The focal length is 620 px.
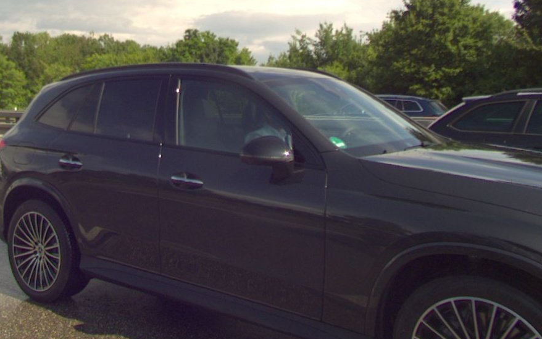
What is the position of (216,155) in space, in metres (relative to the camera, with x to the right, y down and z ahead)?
(-0.41, -0.10, 4.57)

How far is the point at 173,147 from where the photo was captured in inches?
169

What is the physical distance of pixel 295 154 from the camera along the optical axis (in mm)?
4911

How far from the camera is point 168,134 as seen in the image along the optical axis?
427 centimetres

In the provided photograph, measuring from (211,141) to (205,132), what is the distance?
0.31ft

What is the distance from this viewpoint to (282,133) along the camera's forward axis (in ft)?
11.2

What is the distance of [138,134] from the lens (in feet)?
12.7

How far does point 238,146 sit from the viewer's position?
4.66 meters

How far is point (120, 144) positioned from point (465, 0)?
3492cm

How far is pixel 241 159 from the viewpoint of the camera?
464 cm

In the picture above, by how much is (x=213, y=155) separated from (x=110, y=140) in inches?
31.2

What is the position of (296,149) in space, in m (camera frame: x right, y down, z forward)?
(0.18, -0.16, 4.92)

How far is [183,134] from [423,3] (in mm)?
34310

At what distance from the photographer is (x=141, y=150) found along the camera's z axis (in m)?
3.82

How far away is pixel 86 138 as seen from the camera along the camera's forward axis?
3.99 meters

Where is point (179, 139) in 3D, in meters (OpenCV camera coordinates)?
(-0.64, -0.20, 4.26)

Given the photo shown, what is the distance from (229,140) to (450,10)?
32786 millimetres
